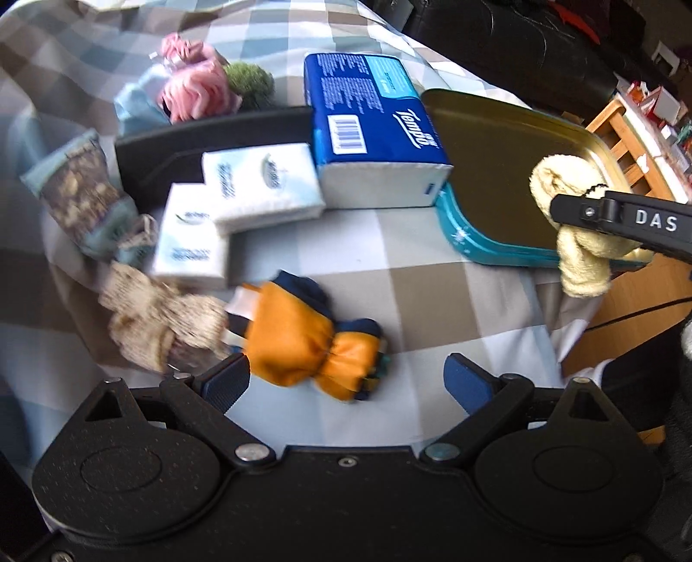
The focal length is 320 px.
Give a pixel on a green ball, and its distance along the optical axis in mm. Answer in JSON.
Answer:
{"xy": [251, 82], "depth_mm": 232}

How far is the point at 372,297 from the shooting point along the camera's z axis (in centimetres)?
22.8

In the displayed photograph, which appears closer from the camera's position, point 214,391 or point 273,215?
point 214,391

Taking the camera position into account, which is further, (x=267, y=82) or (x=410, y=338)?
(x=267, y=82)

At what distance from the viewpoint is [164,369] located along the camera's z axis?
0.161m

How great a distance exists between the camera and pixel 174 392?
0.080 m

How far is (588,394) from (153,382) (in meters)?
0.227

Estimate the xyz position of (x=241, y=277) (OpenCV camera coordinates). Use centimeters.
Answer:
(-7.6, -0.3, 22.0)

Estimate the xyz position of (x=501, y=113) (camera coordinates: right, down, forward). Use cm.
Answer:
(18.5, -20.4, 32.1)

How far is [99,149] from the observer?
0.189 m

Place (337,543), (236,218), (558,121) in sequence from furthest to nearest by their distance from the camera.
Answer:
(558,121) > (236,218) > (337,543)

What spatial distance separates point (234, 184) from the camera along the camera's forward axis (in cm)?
18.5

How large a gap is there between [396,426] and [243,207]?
170 mm

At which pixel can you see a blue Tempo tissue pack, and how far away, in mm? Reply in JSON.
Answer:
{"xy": [371, 138], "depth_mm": 207}

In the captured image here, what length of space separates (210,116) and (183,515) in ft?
0.809

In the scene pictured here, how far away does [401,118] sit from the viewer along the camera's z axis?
0.723 ft

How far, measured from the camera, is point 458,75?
428mm

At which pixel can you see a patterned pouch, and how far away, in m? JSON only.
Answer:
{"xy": [82, 194], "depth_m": 0.169}

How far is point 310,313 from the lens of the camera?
0.177 m

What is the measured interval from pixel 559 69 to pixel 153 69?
1.322m

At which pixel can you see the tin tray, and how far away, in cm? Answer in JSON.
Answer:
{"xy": [497, 164], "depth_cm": 30.2}
